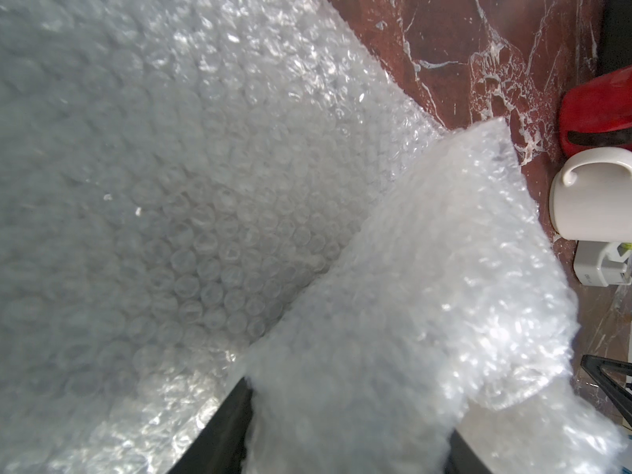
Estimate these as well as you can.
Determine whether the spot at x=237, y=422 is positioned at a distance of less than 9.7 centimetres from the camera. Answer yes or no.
yes

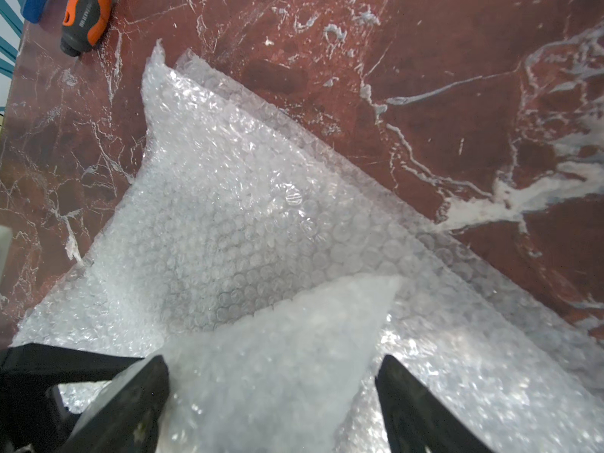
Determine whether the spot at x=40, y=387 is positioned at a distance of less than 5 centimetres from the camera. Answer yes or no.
no

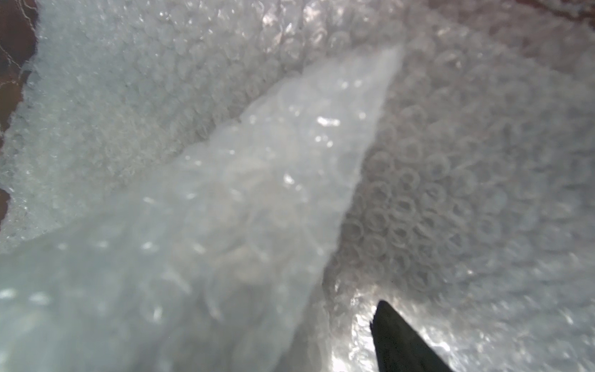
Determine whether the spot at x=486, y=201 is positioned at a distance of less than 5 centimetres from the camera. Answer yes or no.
no

